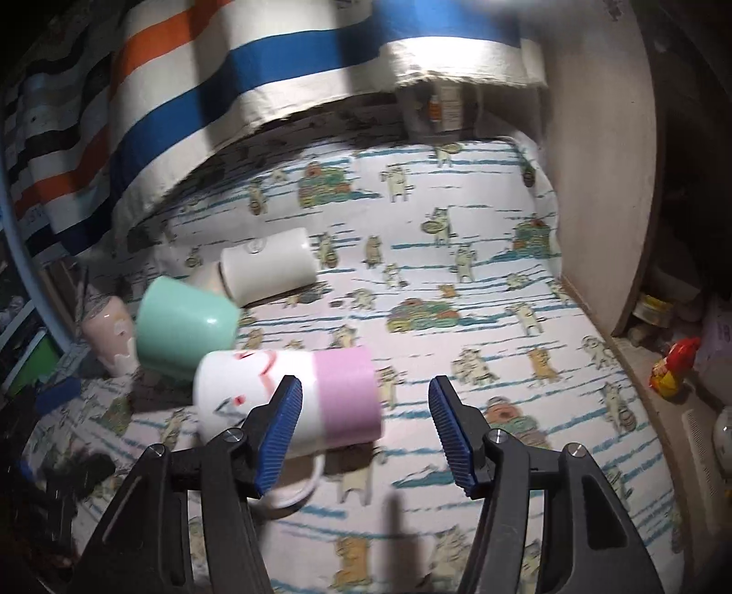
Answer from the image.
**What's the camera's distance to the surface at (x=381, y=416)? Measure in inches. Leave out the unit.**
6.0

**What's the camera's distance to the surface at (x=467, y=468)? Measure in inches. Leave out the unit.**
2.5

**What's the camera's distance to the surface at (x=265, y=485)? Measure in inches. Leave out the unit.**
2.6

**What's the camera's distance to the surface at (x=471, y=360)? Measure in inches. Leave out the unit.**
8.9

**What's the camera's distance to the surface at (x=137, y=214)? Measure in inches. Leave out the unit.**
10.8

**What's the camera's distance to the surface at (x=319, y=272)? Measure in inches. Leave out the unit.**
15.3

